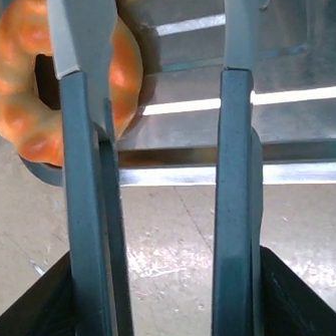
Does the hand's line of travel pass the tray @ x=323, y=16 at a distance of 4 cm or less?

nope

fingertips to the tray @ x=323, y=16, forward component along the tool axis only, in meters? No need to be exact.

roughly 0.13 m

